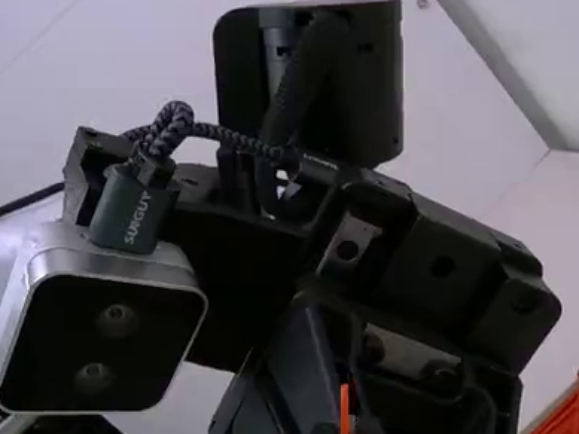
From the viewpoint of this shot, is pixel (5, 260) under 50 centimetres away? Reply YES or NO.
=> YES
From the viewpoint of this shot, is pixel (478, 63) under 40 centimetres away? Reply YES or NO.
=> NO
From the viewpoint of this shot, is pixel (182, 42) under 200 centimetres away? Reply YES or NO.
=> YES
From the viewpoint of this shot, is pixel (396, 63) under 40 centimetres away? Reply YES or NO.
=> YES
